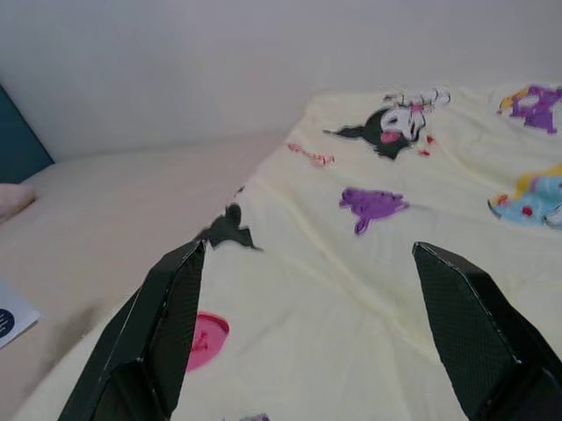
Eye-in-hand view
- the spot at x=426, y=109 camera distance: 0.678 metres
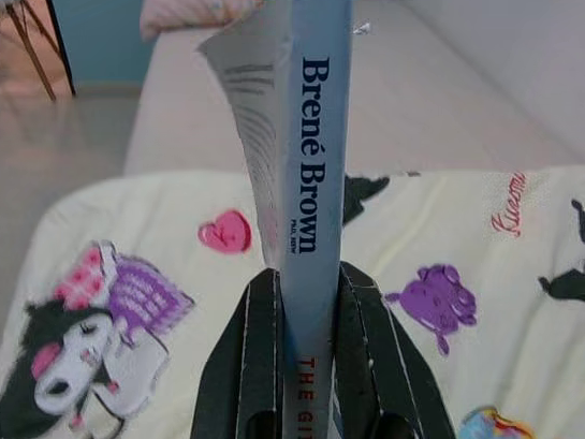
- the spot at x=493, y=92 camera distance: 1.091 metres
